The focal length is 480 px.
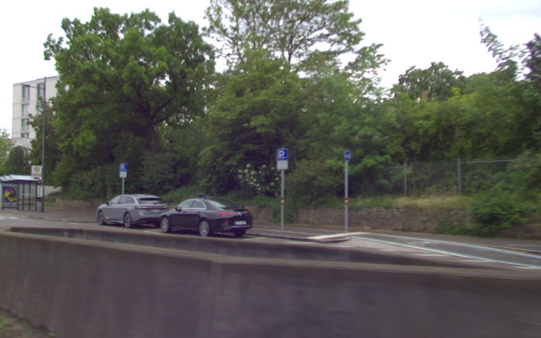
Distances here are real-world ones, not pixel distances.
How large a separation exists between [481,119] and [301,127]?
9.28 m

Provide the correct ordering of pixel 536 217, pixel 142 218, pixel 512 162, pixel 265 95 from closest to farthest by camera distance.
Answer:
pixel 536 217 < pixel 512 162 < pixel 142 218 < pixel 265 95

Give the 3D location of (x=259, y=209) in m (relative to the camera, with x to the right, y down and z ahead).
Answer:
(-0.60, 2.01, 24.98)

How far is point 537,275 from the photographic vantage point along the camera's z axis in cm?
964

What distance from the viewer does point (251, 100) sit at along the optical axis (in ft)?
80.7

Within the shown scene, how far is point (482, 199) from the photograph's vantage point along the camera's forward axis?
20.3 m

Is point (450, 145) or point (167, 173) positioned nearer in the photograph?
point (450, 145)

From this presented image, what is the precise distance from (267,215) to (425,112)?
8.71 meters

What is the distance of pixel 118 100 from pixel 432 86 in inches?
2085

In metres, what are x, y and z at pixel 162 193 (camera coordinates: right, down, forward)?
(-7.49, 1.61, 32.74)

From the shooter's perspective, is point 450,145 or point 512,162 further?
point 450,145

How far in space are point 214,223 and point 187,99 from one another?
2447cm

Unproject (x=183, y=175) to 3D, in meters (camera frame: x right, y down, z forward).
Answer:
(-6.30, 0.45, 34.28)

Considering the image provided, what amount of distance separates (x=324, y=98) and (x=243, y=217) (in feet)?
28.8

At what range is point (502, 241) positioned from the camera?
15.8 m

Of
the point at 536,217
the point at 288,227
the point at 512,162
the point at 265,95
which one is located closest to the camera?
the point at 536,217

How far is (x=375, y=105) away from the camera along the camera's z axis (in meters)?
21.8

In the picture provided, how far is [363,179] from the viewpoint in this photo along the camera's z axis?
21.9 metres

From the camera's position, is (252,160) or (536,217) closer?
(536,217)

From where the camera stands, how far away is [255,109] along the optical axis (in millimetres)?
25148

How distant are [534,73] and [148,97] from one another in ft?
107

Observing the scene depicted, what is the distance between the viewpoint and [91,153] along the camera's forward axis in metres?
41.8

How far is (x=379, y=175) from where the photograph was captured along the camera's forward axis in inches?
851
